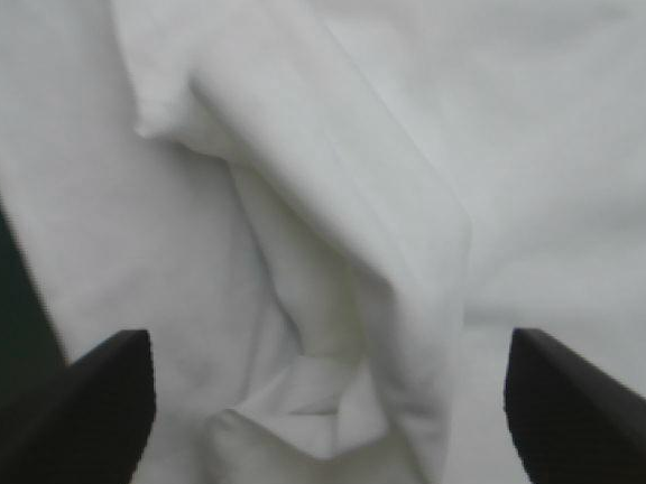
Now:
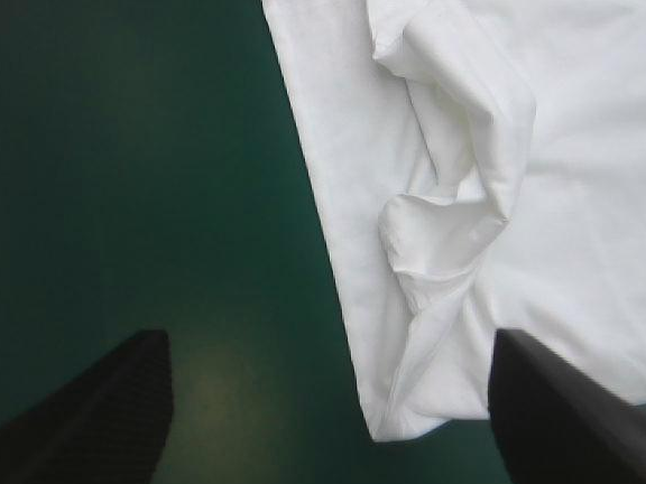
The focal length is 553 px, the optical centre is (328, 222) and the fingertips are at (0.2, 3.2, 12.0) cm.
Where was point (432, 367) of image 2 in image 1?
out of view
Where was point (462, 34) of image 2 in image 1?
[318, 88]
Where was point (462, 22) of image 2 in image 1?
[313, 56]
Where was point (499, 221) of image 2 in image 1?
out of view
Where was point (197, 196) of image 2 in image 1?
out of view
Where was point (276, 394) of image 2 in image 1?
out of view
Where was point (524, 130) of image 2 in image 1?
[454, 296]
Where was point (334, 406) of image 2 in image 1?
out of view
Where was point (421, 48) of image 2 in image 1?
[234, 127]
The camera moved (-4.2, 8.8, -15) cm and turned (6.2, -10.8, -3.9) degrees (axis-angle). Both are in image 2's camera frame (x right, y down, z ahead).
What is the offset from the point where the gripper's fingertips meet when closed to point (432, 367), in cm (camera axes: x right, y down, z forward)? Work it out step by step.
Match in image 1: out of view, so can't triangulate
Depth by eye ≈ 32.9 cm
Right of the camera = (x − centre x) × depth ÷ focal length = (432 − 328) × 32.9 ÷ 553 = 6.2 cm
Down from the camera = (y − centre y) × depth ÷ focal length = (367 − 222) × 32.9 ÷ 553 = 8.6 cm
From the fingertips = (right, down, depth) − fingertips = (6.2, 8.6, 32.9) − (0.2, 3.2, 12.0) = (6.0, 5.4, 20.9) cm
Between the fingers? no
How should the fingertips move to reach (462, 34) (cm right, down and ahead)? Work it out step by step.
Match in image 1: (318, 88)
Lens distortion: small
With the camera's turn undone = (318, 88) rotated by (-6.2, 10.8, 3.9) degrees = (429, 152)
Disparity in y = 152 − 34 = 118 px
Pixels from centre = 152 − 222 = -70 px
Depth = (focal length × move down − pixels from centre × move ahead) ÷ disparity = (553 × 8.8 − (-70) × (-15)) ÷ 118 = (4866.4 − 1050) ÷ 118 = 3816.4 ÷ 118 = 32.3 cm
Right of the camera = (x − centre x) × depth ÷ focal length = (462 − 328) × 32.3 ÷ 553 = 7.8 cm
Down from the camera = (y − centre y) × depth ÷ focal length = (34 − 222) × 32.3 ÷ 553 = -11.0 cm
From the fingertips = (right, down, depth) − fingertips = (7.8, -11.0, 32.3) − (0.2, 3.2, 12.0) = (7.6, -14.2, 20.3) cm
Between the fingers? no
